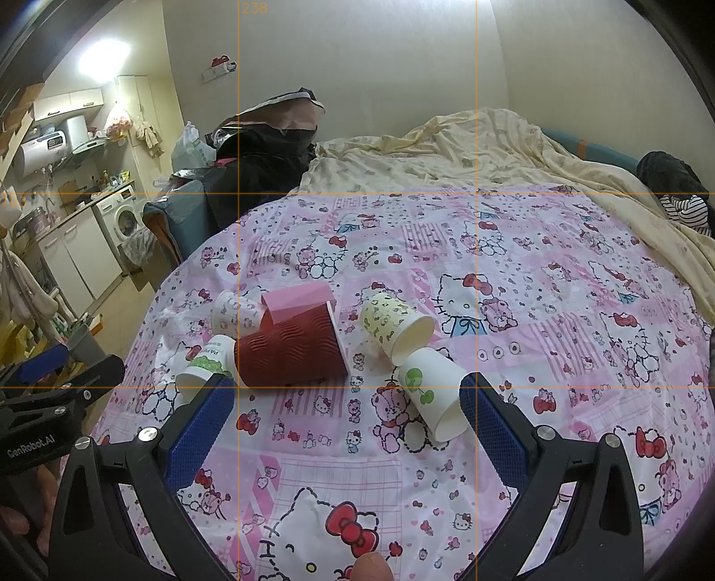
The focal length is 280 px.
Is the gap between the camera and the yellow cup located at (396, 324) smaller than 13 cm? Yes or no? No.
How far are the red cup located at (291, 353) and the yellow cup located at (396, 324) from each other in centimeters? ~11.4 cm.
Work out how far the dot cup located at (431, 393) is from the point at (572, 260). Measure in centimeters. ~42.2 cm.
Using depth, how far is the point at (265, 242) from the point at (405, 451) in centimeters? ~50.7 cm.
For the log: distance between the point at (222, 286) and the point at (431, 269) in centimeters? ~38.9 cm.
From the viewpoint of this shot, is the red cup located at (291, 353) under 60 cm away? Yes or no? Yes.
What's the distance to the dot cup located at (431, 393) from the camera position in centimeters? ~22.3 cm.
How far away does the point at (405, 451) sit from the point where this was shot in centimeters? ~23.0 cm.
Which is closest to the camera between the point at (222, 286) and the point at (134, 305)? The point at (222, 286).
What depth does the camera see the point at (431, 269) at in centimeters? ~45.3 cm.
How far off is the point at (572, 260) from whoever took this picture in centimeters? ~38.9 cm.
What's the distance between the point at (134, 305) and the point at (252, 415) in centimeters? ~198.2 cm.
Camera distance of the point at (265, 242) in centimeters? ~58.8 cm.
